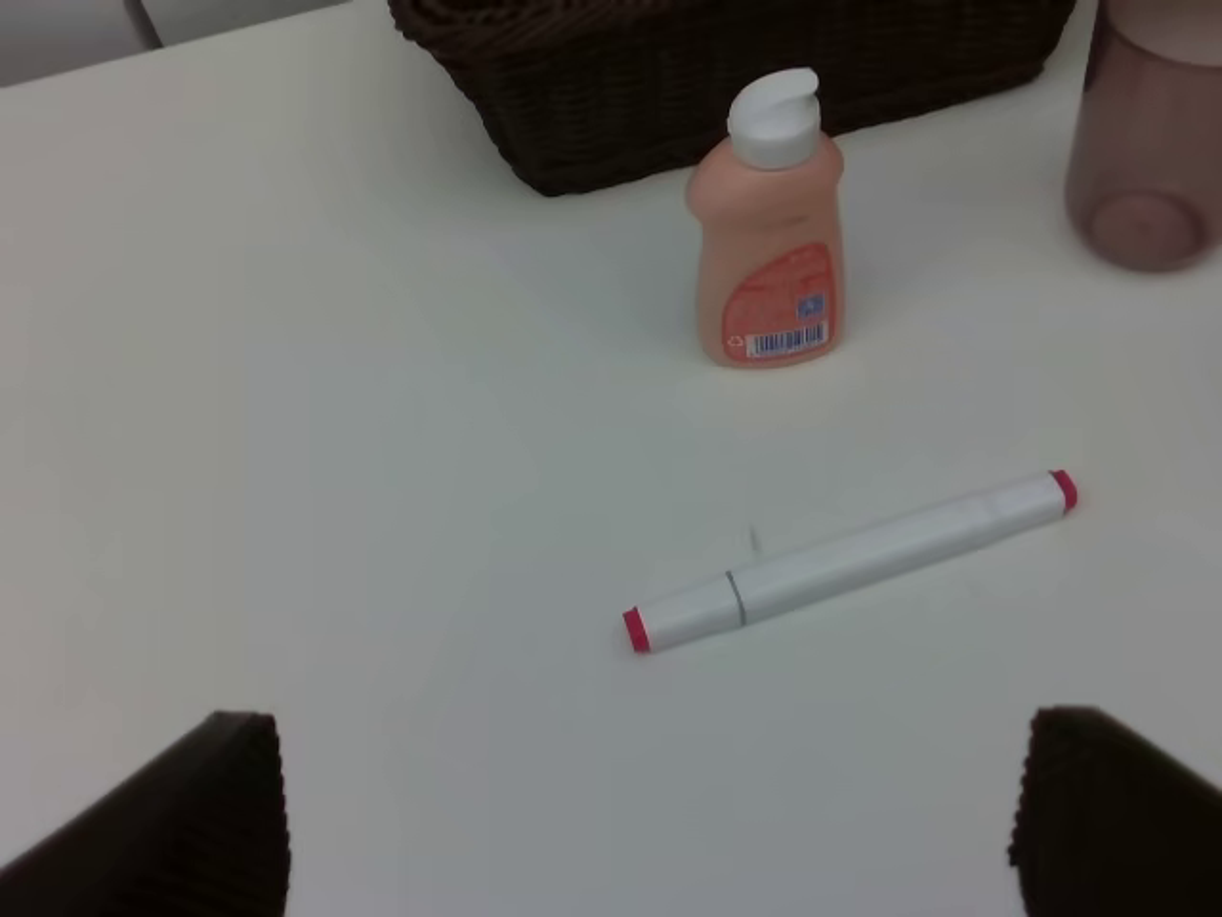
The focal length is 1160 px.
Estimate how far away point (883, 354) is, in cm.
44.4
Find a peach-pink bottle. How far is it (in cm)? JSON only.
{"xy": [760, 195], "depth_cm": 37.7}
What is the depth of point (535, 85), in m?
0.448
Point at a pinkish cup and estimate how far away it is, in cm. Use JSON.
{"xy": [1142, 195], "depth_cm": 42.1}
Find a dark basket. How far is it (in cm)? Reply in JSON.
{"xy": [596, 94], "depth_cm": 46.1}
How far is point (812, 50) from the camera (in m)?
0.471
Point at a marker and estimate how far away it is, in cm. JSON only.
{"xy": [774, 587], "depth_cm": 38.0}
